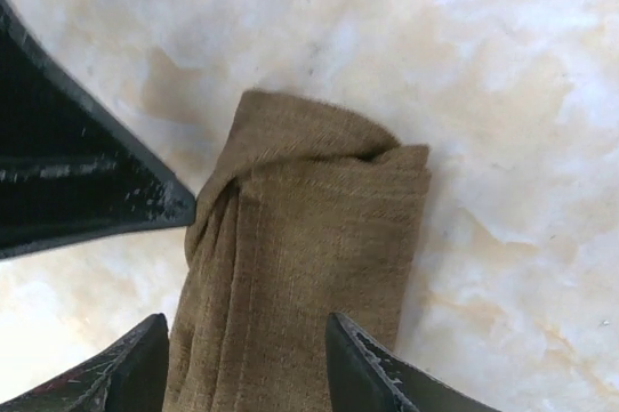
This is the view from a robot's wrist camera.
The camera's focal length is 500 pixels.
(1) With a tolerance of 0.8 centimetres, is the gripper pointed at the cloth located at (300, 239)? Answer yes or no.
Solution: No.
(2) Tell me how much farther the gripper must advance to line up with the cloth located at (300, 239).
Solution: 3.7 centimetres.
